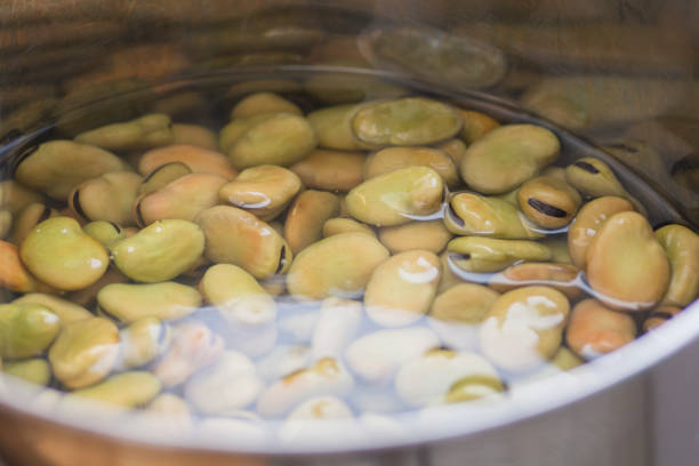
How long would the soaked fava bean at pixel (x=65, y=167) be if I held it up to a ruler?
~0.024 m

